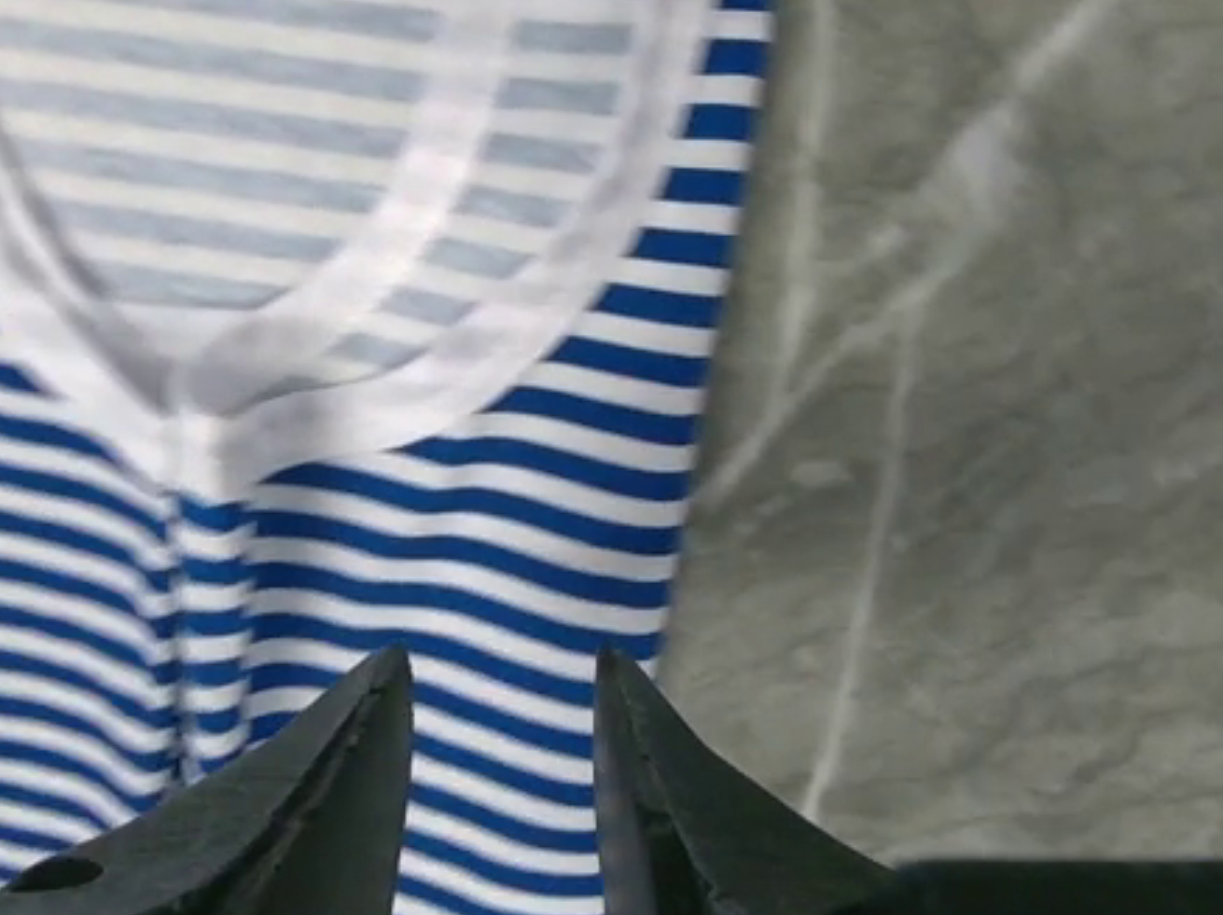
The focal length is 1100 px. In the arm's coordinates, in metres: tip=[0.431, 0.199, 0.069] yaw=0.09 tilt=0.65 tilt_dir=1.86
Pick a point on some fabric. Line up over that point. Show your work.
Fabric: pixel (183, 281)
Spot straight below the gripper: (554, 577)
Gap right in the image ≈ -0.067 m
Gap up in the image ≈ 0.052 m
Image right, in the arm's axes = (cos(yaw), sin(yaw)) = (cos(0.09), sin(0.09)) = (0.996, 0.090)
Image up, in the arm's axes = (-sin(yaw), cos(yaw)) = (-0.090, 0.996)
Move = gap right * image right + gap up * image up = -0.067 * (0.996, 0.090) + 0.052 * (-0.090, 0.996) = (-0.071, 0.046) m
New position = tip + move = (0.431, 0.199) + (-0.071, 0.046) = (0.360, 0.245) m
Length of the move = sqrt((-0.071)^2 + 0.046^2) = 0.085 m
Lined up before the move (within 0.02 m)? 0.085 >= 0.02, so no
